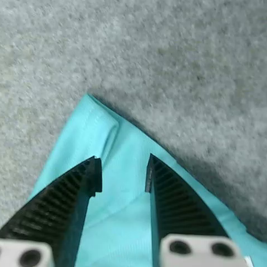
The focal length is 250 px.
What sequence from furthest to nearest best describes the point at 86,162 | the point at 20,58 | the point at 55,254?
1. the point at 20,58
2. the point at 86,162
3. the point at 55,254

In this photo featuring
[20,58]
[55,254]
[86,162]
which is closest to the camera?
[55,254]

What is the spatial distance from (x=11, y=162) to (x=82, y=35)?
108 mm

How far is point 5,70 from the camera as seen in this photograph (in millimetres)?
163

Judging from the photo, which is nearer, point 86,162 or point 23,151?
point 86,162

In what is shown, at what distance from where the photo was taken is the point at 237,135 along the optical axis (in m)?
0.149

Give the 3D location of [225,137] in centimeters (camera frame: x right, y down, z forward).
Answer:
(5.3, 0.2, 15.1)

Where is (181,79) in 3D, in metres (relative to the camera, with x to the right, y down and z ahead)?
(0.027, -0.030, 0.145)

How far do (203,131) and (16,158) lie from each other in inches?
5.23

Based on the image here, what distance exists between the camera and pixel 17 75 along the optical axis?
16.3 cm

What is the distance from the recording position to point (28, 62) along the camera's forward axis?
0.159 m

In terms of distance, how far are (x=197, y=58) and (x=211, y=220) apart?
0.284 ft

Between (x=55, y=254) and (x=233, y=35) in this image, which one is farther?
(x=233, y=35)

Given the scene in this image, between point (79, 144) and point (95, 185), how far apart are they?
0.144 ft

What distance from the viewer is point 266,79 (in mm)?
137

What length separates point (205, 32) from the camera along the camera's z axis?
0.441 feet

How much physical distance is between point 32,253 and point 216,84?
120 mm

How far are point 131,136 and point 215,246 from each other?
0.087m

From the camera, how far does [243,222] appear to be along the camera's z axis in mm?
165

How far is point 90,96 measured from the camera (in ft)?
0.500

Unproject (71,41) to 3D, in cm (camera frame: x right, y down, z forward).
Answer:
(-3.7, -5.5, 14.9)

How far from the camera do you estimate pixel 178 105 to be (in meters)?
0.150

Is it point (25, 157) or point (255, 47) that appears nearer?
point (255, 47)
